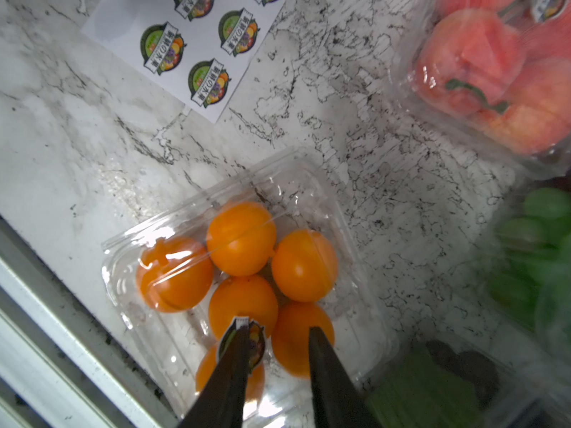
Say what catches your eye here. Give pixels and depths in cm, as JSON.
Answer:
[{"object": "round sticker", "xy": [258, 344], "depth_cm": 9.9}, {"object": "orange-ball box", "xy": [316, 200], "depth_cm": 14.0}]

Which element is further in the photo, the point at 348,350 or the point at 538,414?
the point at 348,350

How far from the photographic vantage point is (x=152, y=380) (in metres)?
0.134

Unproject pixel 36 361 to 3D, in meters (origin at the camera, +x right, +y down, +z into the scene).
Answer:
(-0.129, 0.071, 0.123)

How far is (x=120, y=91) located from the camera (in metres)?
0.119

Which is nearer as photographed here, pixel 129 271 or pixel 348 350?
pixel 129 271

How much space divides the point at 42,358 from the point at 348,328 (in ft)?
0.549

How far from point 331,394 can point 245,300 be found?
0.162ft

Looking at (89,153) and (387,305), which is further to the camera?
(387,305)

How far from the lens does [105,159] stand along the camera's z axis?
0.121 m

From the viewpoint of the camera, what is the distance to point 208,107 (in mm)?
126

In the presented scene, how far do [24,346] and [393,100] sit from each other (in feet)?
0.773

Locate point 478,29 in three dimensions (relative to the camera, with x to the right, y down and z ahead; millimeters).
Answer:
(85, -76, 106)

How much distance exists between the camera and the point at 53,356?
0.410ft

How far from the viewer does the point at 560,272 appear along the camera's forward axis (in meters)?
0.115

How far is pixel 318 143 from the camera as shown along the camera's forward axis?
0.451 feet

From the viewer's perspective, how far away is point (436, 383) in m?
0.130

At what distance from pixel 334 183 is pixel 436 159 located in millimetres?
66
